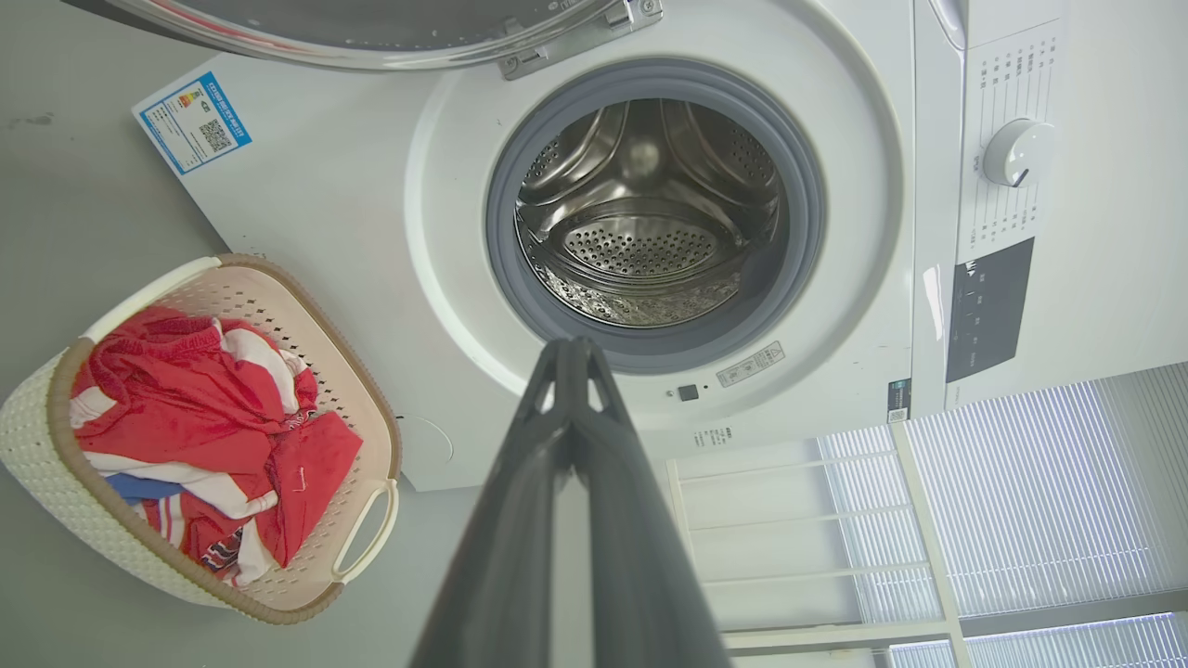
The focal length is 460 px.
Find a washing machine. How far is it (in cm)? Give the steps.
Pixel: (447, 205)
Edge pixels: (228, 244), (1034, 244)
Size in the image = 1034 - 228 = 806 px
Real size ≈ 86.3 cm
Distance from the camera = focal length · real size / size in the image = 460 · 86.3 / 806 = 49.3 cm
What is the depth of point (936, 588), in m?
1.516
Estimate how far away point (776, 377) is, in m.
0.543
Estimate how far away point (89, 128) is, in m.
0.426
